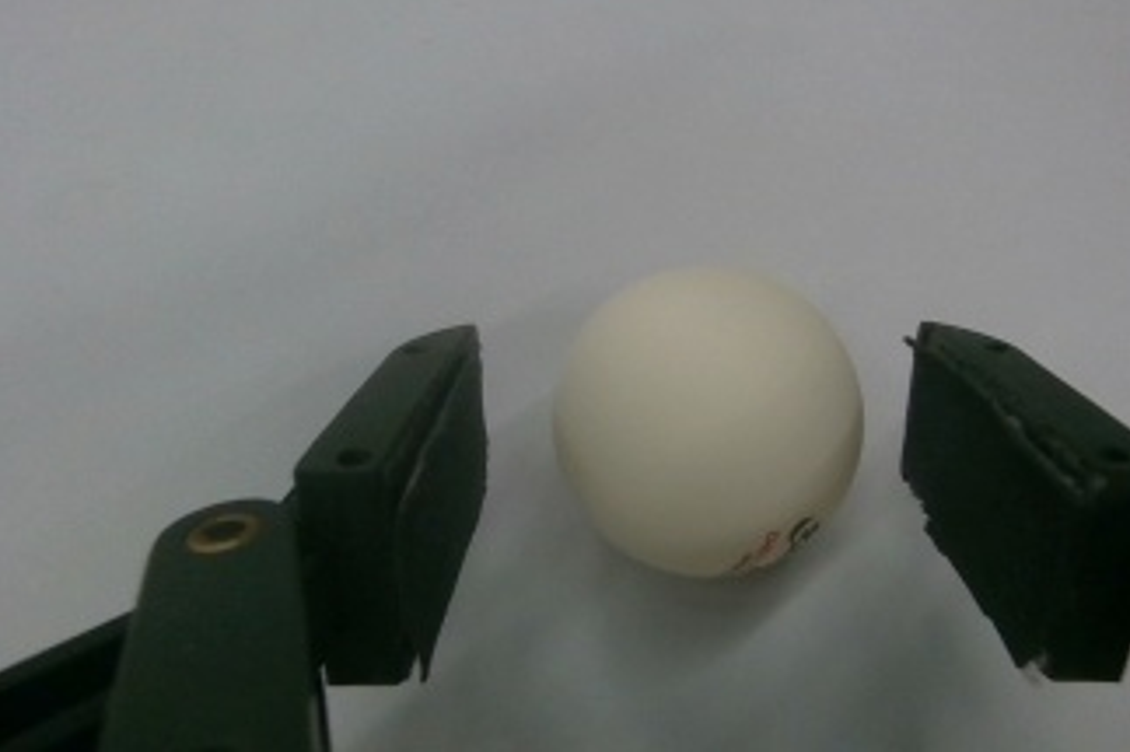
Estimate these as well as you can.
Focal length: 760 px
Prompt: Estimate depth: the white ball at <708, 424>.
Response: 8.5 centimetres from the camera.

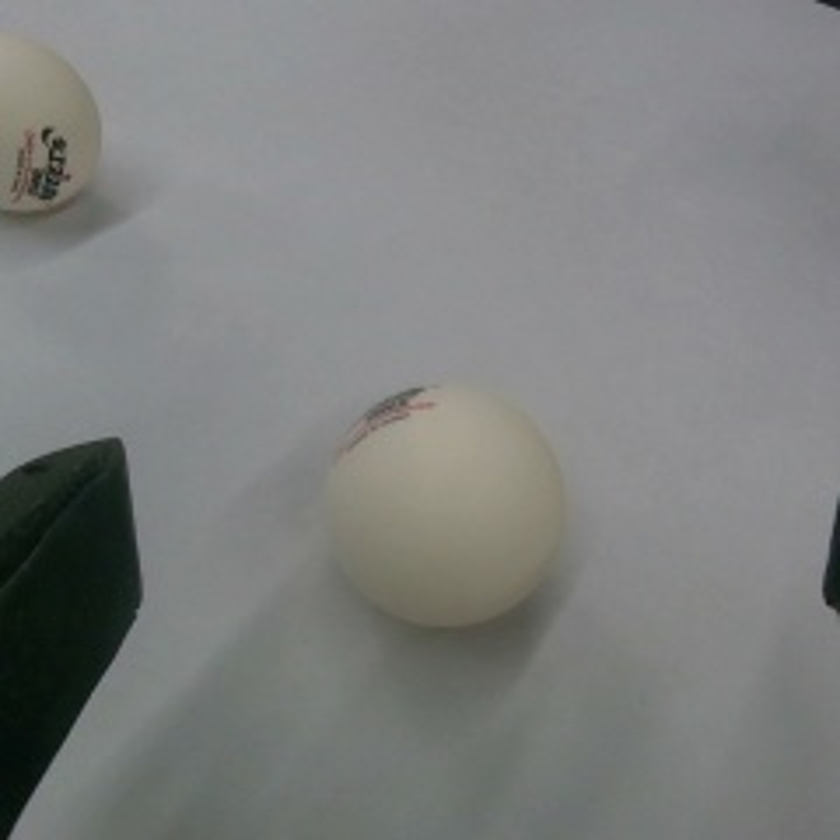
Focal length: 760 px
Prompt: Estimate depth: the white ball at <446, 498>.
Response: 11.2 centimetres from the camera.

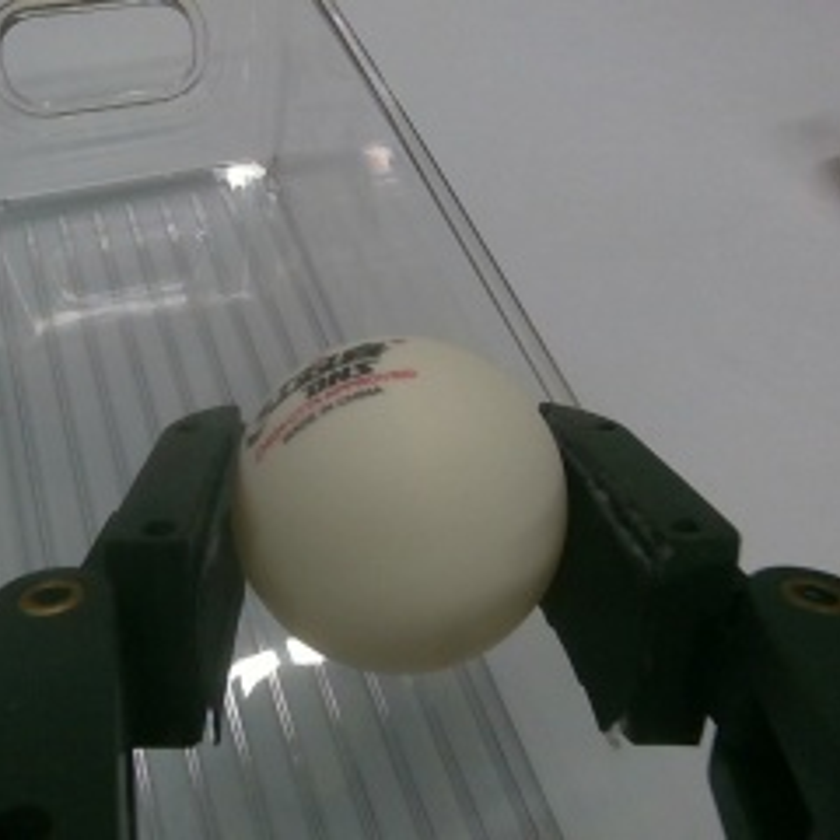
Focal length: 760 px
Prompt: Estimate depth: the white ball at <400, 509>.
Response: 7.3 centimetres from the camera.

